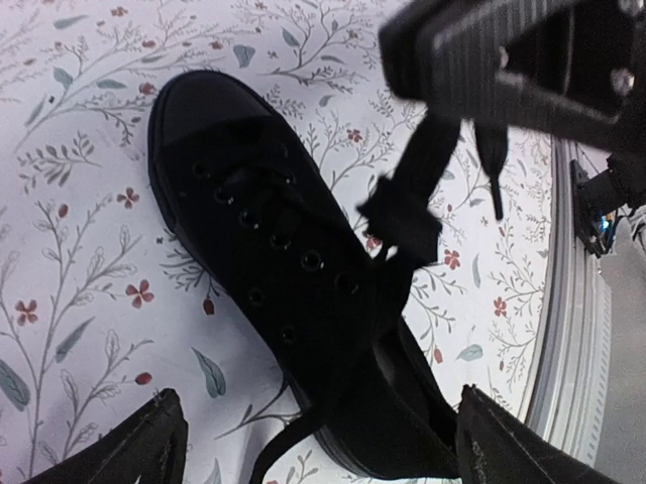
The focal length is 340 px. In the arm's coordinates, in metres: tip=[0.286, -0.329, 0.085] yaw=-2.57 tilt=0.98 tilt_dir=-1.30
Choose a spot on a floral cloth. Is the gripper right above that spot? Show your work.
Floral cloth: at (113, 320)
Where the gripper would land: (260, 404)
Offset right in the picture ≈ -0.077 m
Offset up in the picture ≈ 0.033 m
Picture right, in the arm's axes = (cos(yaw), sin(yaw)) = (cos(-2.57), sin(-2.57)) = (-0.841, -0.541)
Picture up, in the arm's axes = (-sin(yaw), cos(yaw)) = (0.541, -0.841)
Move = offset right · picture right + offset up · picture up = -0.077 · (-0.841, -0.541) + 0.033 · (0.541, -0.841) = (0.083, 0.014) m
New position = tip + move = (0.286, -0.329) + (0.083, 0.014) = (0.369, -0.315) m
Length of the move = √(0.083² + 0.014²) = 0.084 m
Lined up (within 0.02 m)? 0.084 ≥ 0.02, so no
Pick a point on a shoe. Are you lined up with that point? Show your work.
Shoe: at (243, 196)
Where the gripper would land: (260, 404)
Offset right in the picture ≈ -0.024 m
Offset up in the picture ≈ 0.088 m
Picture right, in the arm's axes = (cos(yaw), sin(yaw)) = (cos(-2.57), sin(-2.57)) = (-0.841, -0.541)
Picture up, in the arm's axes = (-sin(yaw), cos(yaw)) = (0.541, -0.841)
Move = offset right · picture right + offset up · picture up = -0.024 · (-0.841, -0.541) + 0.088 · (0.541, -0.841) = (0.068, -0.061) m
New position = tip + move = (0.286, -0.329) + (0.068, -0.061) = (0.354, -0.390) m
Length of the move = √(0.068² + (-0.061)²) = 0.091 m
Lined up (within 0.02 m)? 0.091 ≥ 0.02, so no
